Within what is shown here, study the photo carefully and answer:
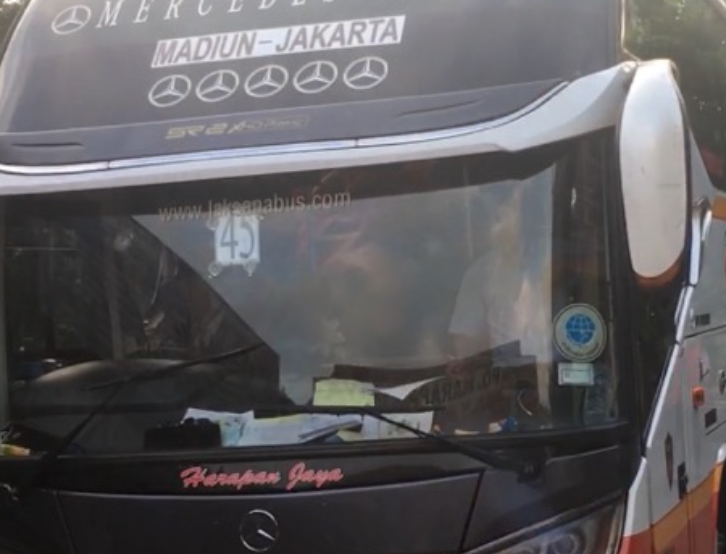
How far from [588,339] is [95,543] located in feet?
6.07

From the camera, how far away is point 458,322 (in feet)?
17.9

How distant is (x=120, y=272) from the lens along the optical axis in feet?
18.7

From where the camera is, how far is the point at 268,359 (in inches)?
217

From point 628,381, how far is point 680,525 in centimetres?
112

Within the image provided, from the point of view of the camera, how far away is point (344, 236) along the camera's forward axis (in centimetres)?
557

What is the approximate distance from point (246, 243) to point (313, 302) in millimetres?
330

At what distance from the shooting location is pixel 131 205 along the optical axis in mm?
5706

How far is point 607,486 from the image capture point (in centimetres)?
540

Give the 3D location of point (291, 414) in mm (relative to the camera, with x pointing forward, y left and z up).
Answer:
(5442, 247, -472)

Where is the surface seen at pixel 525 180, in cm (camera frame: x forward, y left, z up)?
(551, -56, 33)

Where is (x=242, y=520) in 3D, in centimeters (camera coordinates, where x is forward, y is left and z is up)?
(534, 41, -83)

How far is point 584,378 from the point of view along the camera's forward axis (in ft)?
18.0

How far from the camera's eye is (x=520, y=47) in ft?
19.3

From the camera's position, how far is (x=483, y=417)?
5361mm

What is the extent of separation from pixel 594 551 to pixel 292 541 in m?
1.02

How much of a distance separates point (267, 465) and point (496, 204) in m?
1.20

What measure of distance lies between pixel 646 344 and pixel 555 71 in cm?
105
